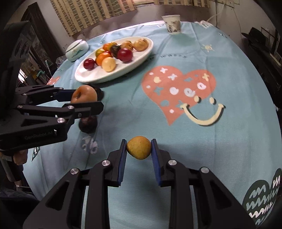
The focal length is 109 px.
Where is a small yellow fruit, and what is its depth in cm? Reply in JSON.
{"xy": [139, 147], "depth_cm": 10.1}
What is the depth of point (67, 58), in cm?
42.8
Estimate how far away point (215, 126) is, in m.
0.137
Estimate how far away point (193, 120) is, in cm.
15.4
